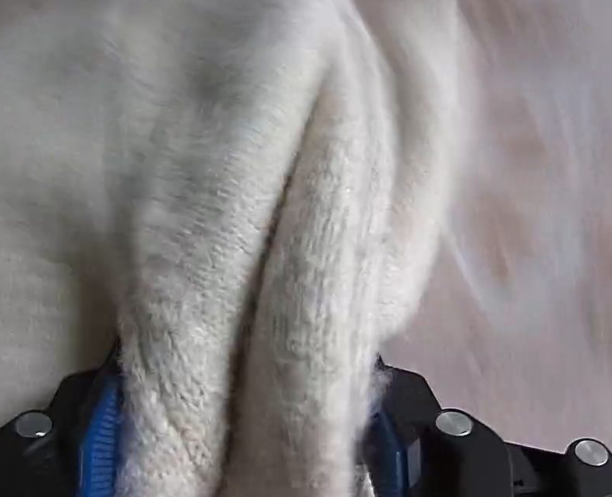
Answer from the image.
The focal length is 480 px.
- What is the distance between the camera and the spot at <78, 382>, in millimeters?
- 88 millimeters
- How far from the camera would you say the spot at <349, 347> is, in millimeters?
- 95 millimeters
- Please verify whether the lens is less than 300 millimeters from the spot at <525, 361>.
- Yes
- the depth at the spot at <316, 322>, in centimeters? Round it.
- 10 centimeters
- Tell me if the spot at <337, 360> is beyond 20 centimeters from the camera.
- No
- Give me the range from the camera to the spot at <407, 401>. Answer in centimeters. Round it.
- 9 centimeters
